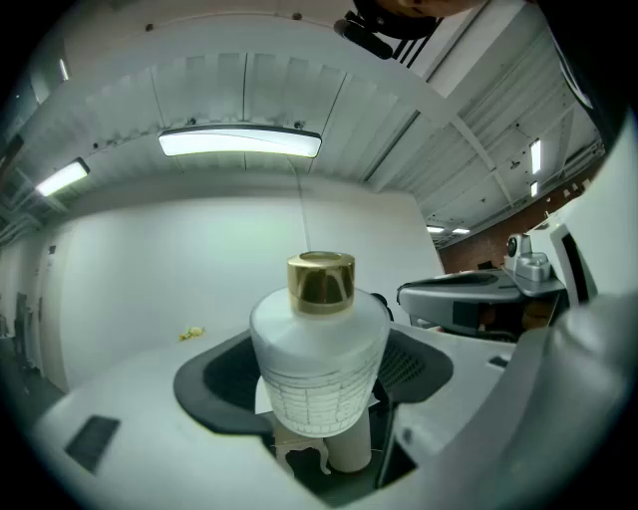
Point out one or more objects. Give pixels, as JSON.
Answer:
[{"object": "table", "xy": [298, 441]}]

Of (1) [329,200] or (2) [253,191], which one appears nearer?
(2) [253,191]

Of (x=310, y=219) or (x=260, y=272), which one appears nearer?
(x=260, y=272)

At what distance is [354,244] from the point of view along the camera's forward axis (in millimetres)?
1456

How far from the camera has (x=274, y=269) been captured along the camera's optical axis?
1141 millimetres

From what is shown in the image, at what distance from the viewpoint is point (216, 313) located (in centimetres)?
90.8

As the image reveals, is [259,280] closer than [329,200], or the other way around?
[259,280]

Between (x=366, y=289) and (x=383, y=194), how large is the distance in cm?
135.1

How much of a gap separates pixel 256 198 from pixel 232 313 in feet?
3.290

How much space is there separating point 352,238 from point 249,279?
1.006 metres

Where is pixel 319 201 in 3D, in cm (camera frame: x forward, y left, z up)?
(150.2, 0.1, 55.0)

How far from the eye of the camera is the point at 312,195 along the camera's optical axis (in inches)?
59.20

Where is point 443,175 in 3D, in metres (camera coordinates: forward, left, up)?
(1.789, -1.918, 1.231)

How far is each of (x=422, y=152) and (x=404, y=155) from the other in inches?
16.23

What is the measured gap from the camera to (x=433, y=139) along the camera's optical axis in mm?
1239

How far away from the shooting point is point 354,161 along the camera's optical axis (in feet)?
5.080

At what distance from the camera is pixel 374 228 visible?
1614mm

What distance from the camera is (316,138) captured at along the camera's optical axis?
0.914 meters
